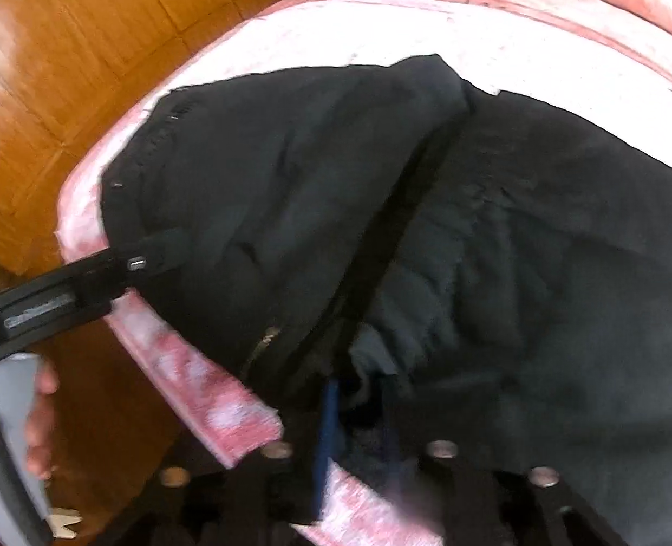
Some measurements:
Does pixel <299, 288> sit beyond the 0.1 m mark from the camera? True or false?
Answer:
true
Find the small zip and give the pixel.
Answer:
<269, 336>
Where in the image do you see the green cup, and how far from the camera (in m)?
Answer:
no green cup in view
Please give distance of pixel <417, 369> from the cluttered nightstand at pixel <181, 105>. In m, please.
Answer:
no cluttered nightstand in view
